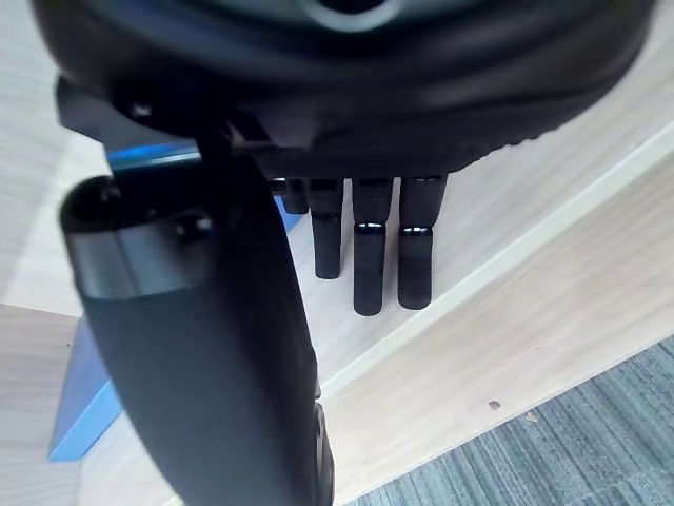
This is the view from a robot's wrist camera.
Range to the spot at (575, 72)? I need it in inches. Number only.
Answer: 2.1
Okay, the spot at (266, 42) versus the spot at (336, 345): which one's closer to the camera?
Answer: spot at (266, 42)
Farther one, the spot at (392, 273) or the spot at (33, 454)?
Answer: spot at (33, 454)
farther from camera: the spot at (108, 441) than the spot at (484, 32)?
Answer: Yes.
